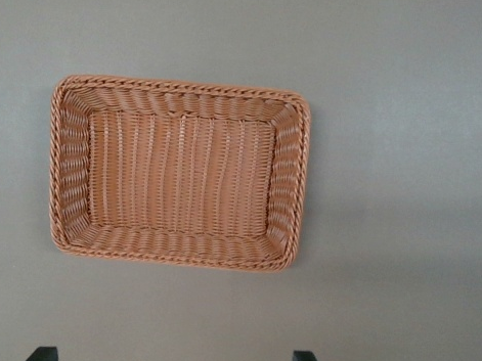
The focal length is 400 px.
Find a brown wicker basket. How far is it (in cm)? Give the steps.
Position in the image: (175, 172)
Edge pixels: (51, 162), (304, 183)
Size in the image = sqrt((304 - 51)^2 + (183 - 162)^2) = 254 px
Physical size: about 34.4 cm
Distance from the camera = focal length * physical size / size in the image = 400 * 34.4 / 254 = 54.2 cm
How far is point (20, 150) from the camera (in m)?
0.596
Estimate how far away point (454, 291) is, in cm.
61.0
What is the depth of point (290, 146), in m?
0.550
